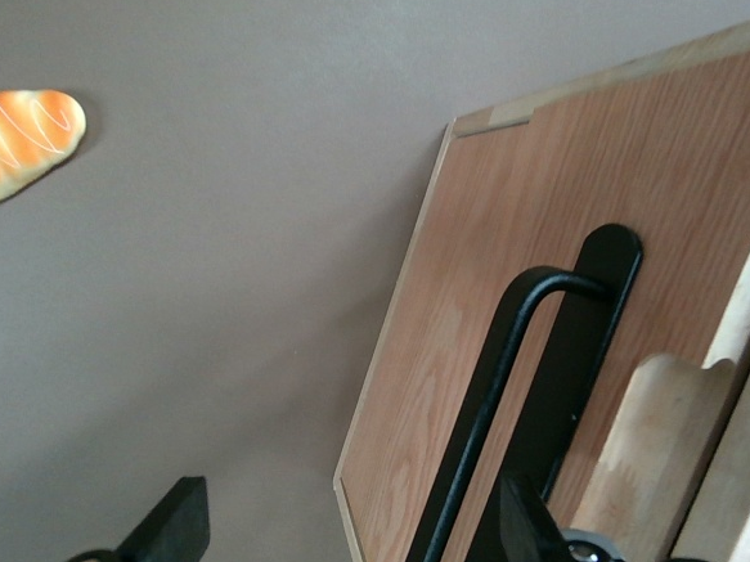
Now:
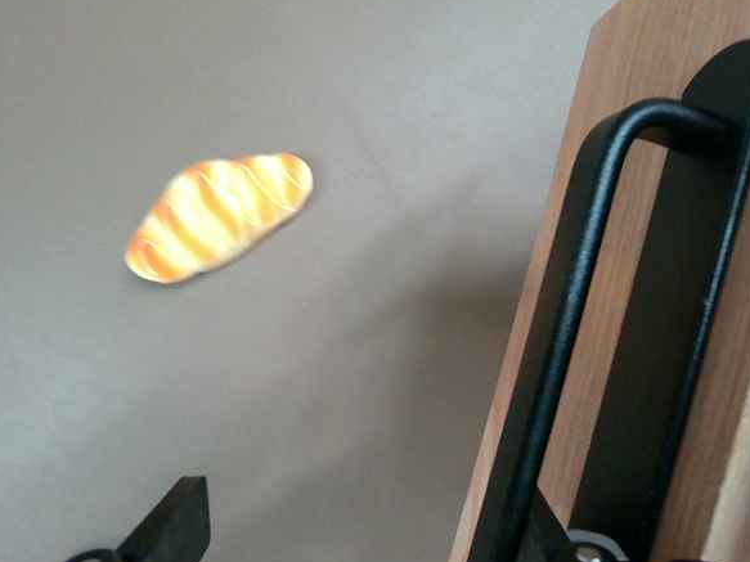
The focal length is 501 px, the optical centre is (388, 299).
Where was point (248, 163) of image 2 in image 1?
[2, 100]
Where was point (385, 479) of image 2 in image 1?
[182, 414]
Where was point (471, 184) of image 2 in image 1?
[267, 133]
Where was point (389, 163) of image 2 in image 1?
[177, 107]
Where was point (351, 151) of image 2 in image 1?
[134, 90]
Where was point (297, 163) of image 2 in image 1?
[65, 103]
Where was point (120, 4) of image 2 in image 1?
out of view
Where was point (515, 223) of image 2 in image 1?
[314, 175]
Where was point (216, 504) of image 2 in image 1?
[5, 438]
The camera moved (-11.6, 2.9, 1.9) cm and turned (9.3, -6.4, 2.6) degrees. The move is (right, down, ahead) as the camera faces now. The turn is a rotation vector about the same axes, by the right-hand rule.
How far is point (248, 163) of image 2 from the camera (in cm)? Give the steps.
In image 1: (2, 100)
Lens distortion: small
With the camera's turn undone = (2, 100) rotated by (-9.3, 6.4, -2.6) degrees = (93, 214)
Parallax in x = 93 - 248 = -155 px
Pixels from centre = 93 - 388 = -295 px
Depth = (focal length · move right - pixels from centre · move ahead) / parallax = (501 · (-11.6) - (-295) · 1.9) / (-155) = (-5811.6 - (-560.5)) / (-155) = -5251.1 / (-155) = 33.9 cm
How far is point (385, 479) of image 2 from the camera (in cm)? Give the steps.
In image 1: (182, 414)
Lens distortion: small
With the camera's turn undone = (182, 414) rotated by (-9.3, 6.4, -2.6) degrees = (243, 506)
Parallax in x = 243 - 385 = -142 px
Pixels from centre = 243 - 388 = -145 px
Depth = (focal length · move right - pixels from centre · move ahead) / parallax = (501 · (-11.6) - (-145) · 1.9) / (-142) = (-5811.6 - (-275.5)) / (-142) = -5536.1 / (-142) = 39.0 cm
